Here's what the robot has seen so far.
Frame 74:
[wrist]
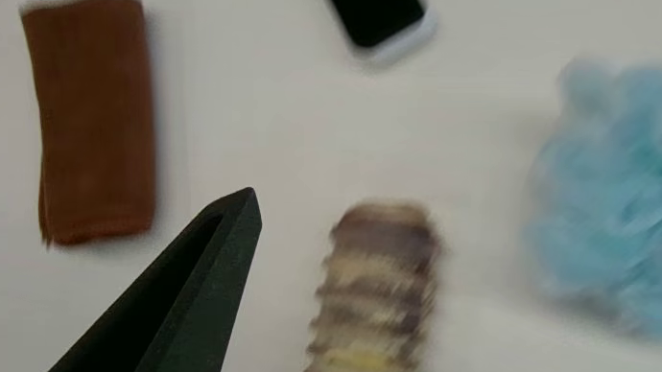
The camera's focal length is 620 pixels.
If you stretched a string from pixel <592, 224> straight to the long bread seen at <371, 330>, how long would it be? 14.1 cm
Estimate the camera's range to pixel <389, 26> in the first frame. 44.0 cm
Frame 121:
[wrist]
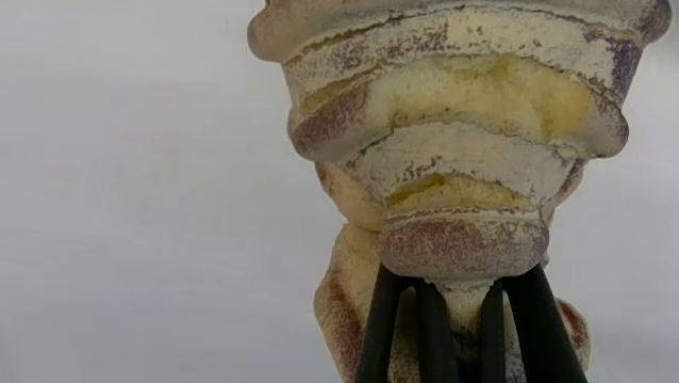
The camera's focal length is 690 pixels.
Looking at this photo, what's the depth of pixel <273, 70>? 26.4 cm
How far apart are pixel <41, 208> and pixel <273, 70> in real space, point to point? 10.8 cm
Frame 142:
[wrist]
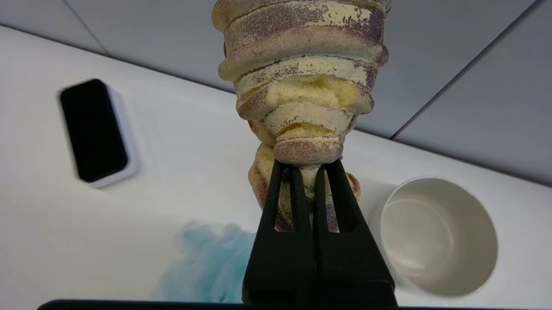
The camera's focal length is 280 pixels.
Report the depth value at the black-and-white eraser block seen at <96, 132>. 33.5 cm
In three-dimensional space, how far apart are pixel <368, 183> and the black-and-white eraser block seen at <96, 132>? 34.0 cm
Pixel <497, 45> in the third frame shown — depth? 21.5 cm
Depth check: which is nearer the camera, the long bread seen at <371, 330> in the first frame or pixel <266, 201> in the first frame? The long bread seen at <371, 330> in the first frame
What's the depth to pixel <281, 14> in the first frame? 51.1 cm
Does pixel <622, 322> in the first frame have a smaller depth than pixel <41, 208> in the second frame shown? No
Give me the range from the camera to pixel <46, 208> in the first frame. 49.8 cm
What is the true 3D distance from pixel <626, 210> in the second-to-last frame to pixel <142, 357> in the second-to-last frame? 19.7 cm
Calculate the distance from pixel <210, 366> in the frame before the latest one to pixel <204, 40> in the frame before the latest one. 12.5 cm
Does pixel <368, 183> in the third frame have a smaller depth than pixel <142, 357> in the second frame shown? No
